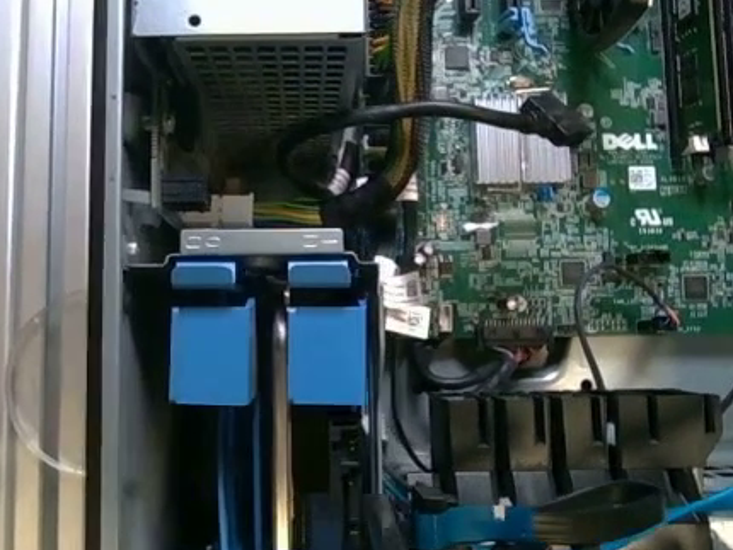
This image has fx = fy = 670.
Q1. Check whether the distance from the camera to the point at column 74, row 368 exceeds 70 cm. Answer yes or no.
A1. no

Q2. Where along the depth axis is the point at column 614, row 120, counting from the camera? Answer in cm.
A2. approximately 34.1 cm

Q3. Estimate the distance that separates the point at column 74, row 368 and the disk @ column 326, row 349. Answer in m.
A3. approximately 0.205 m

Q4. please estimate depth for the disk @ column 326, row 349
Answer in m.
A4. approximately 0.181 m

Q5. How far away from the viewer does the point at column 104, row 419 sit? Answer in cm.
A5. approximately 16.1 cm

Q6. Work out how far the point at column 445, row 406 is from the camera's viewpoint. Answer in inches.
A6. approximately 9.8 in

